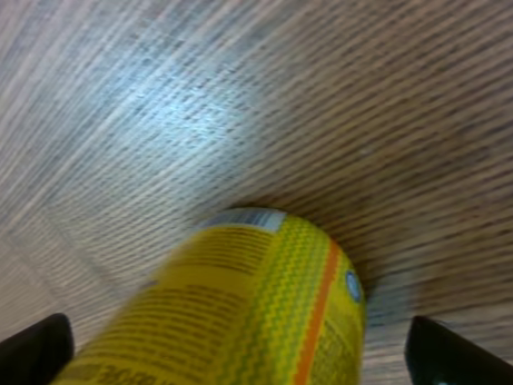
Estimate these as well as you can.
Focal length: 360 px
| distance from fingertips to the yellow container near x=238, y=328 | 3.1 centimeters |
